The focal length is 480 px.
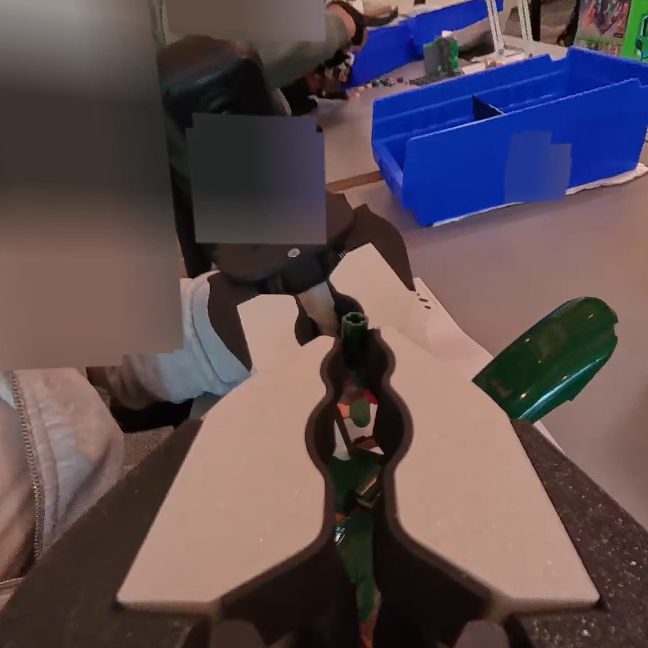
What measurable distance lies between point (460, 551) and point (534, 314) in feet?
1.197

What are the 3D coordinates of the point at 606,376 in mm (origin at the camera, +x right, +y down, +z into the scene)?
(196, 37, 314)

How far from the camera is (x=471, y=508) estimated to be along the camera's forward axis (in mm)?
71

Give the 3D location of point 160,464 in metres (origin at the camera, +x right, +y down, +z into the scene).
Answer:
(-0.028, 0.025, 0.084)

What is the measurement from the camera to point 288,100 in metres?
1.206

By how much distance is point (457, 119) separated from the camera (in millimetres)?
703

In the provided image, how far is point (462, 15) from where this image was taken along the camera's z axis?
59.12 inches

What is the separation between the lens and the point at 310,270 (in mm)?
238

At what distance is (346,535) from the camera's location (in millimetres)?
171

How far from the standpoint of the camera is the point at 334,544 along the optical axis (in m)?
0.069

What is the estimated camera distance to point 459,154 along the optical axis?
0.528 m

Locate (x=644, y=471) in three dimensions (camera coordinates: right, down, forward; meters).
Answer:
(0.180, 0.083, 0.248)

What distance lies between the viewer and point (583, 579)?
0.060 metres
